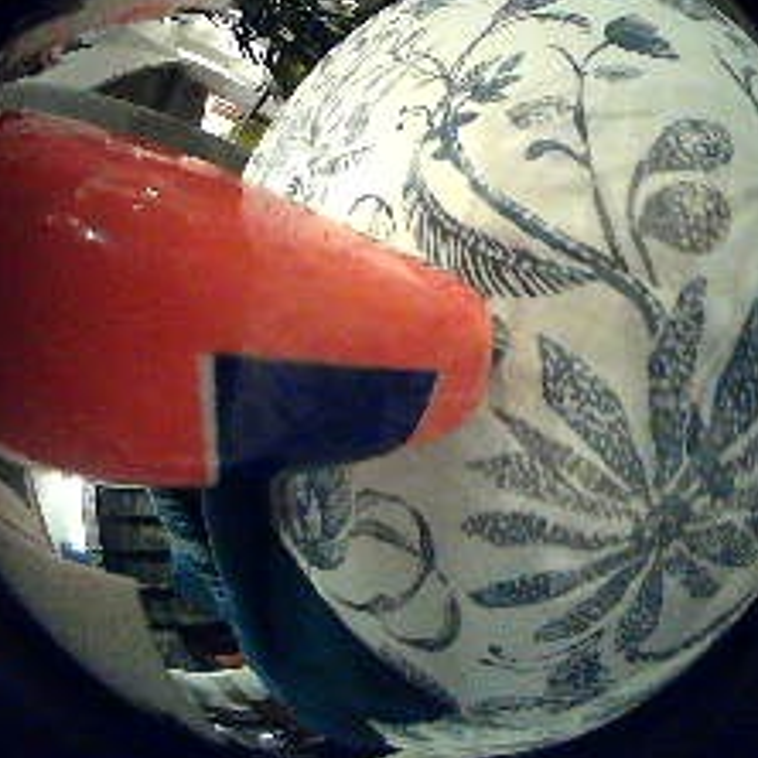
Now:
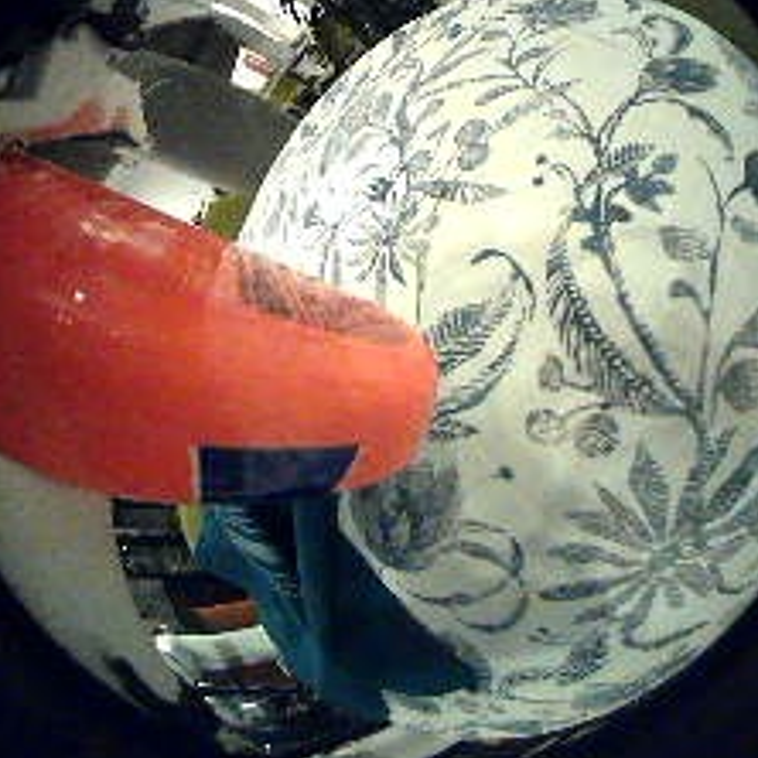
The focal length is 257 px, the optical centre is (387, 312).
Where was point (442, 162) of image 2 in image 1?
[335, 145]
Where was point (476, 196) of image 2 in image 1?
[354, 160]
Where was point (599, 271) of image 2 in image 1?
[449, 171]
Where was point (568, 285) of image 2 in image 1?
[421, 195]
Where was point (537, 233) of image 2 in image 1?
[398, 167]
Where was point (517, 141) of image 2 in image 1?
[387, 106]
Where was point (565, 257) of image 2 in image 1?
[418, 174]
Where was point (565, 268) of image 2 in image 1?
[418, 182]
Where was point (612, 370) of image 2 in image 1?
[477, 256]
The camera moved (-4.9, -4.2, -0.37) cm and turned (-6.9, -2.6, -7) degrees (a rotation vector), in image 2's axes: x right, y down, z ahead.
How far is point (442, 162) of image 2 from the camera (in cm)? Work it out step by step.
Match in image 1: (335, 145)
Lens distortion: too large to triangulate
Depth ≈ 14.9 cm
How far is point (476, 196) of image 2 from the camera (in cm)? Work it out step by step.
Match in image 1: (354, 160)
Lens distortion: too large to triangulate
Depth ≈ 12.7 cm
